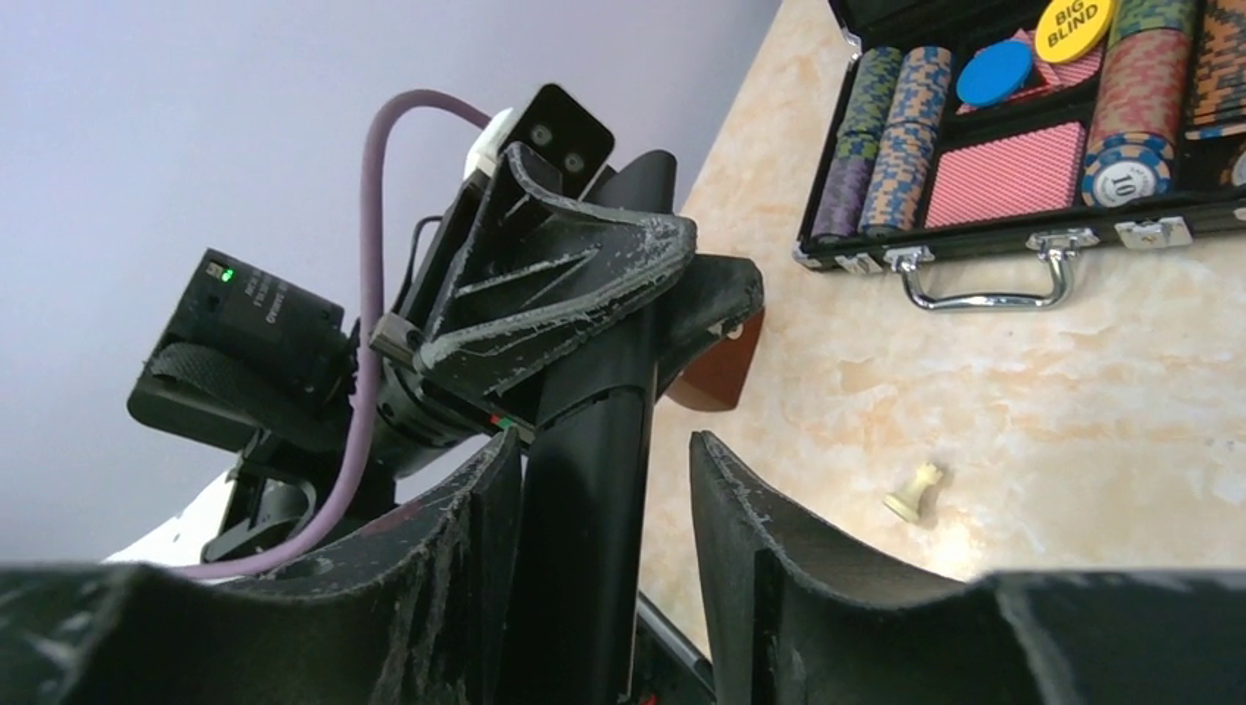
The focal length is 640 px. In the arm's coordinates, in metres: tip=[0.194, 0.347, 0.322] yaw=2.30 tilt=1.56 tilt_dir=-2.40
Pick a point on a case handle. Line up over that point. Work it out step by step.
Case handle: pixel (1057, 246)
Where the gripper would land: (606, 444)
Error right in the picture ≈ 0.085 m
Error up in the picture ≈ 0.202 m
Picture right, in the arm's axes = (cos(yaw), sin(yaw)) = (cos(2.30), sin(2.30)) = (-0.666, 0.746)
Picture up, in the arm's axes = (-sin(yaw), cos(yaw)) = (-0.746, -0.666)
Move = error right × picture right + error up × picture up = 0.085 × (-0.666, 0.746) + 0.202 × (-0.746, -0.666) = (-0.207, -0.071) m
New position = tip + move = (0.194, 0.347) + (-0.207, -0.071) = (-0.013, 0.276) m
Distance to move = √((-0.207)² + (-0.071)²) = 0.219 m
Lined up to begin with (within 0.02 m)? 0.219 ≥ 0.02, so no
